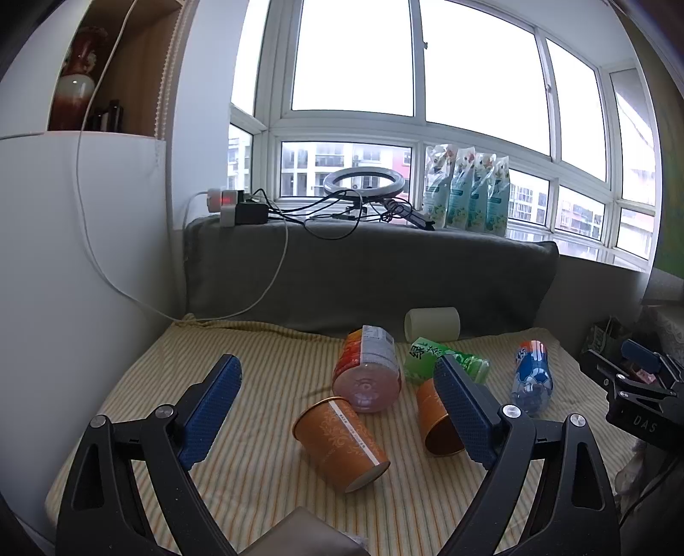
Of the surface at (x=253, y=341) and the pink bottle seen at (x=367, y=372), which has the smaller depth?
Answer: the pink bottle seen at (x=367, y=372)
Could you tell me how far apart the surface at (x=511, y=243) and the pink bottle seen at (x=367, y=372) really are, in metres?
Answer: 0.42 metres
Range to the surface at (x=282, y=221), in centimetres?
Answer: 49 centimetres
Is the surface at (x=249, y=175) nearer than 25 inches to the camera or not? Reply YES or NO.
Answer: NO
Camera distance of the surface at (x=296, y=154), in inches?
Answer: 45 inches
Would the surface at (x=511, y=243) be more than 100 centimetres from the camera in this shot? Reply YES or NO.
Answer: NO
